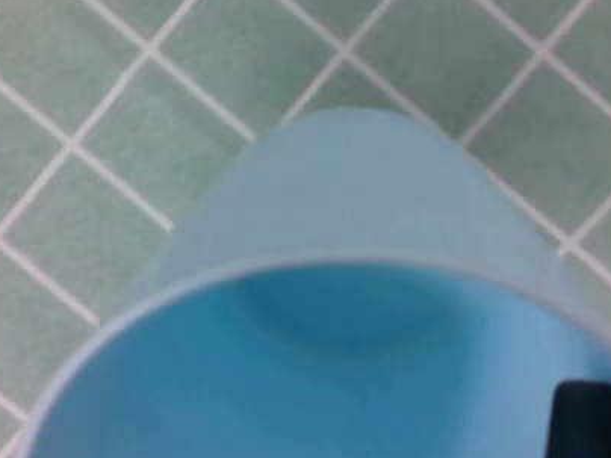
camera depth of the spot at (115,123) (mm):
292
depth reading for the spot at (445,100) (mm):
297
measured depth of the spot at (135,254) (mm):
299
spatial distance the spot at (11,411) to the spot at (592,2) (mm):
231
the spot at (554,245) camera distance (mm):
305
